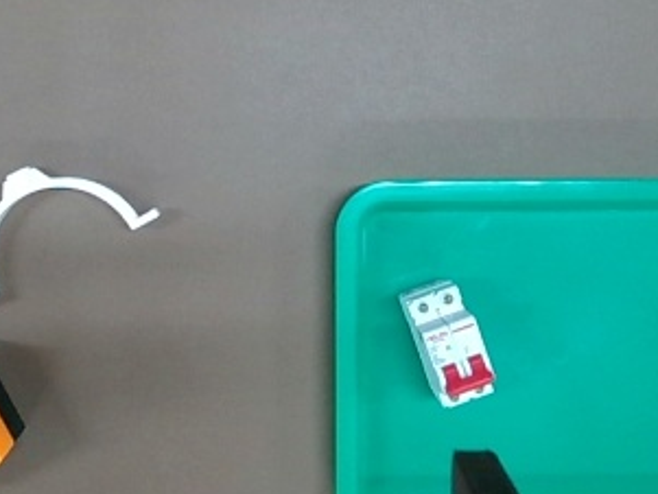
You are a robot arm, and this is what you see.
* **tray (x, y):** (645, 396)
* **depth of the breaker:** 56 centimeters
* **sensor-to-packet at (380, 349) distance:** Not found
